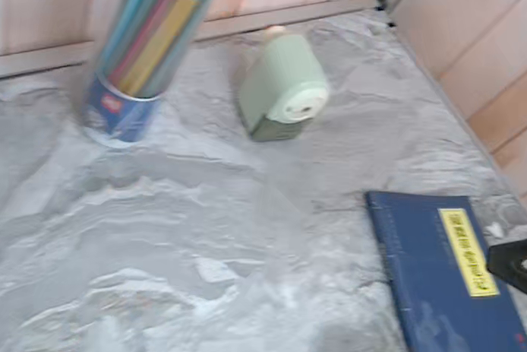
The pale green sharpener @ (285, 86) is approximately 7.7cm in width.
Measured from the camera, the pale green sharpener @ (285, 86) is 44.4cm away.
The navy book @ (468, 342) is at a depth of 46.7cm.
